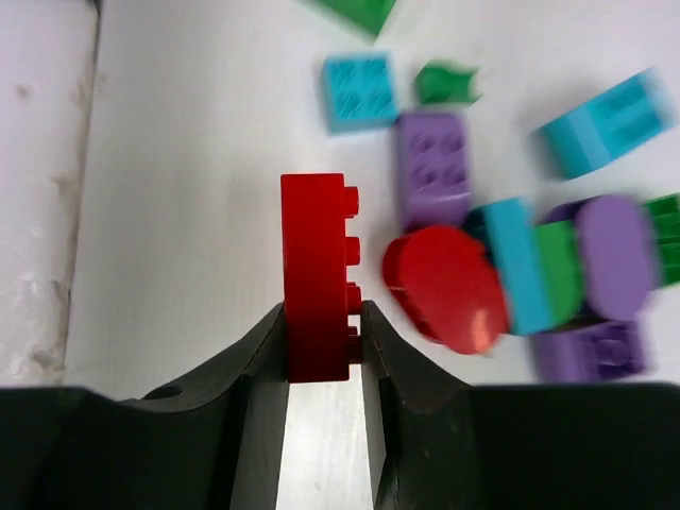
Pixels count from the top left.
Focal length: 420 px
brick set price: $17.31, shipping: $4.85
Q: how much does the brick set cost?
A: the brick set costs $17.31.
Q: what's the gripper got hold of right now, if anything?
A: a red toy brick
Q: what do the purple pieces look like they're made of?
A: they look like they're made of plastic.
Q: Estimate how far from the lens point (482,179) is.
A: Depth: 0.228 m.
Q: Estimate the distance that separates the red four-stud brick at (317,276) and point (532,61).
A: 0.202 m or so.
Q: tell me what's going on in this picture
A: a black gripper is holding a red toy brick above a white surface, with blue, purple, green and red toy pieces scattered off to the right.
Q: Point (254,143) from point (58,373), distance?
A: Estimated: 0.140 m.
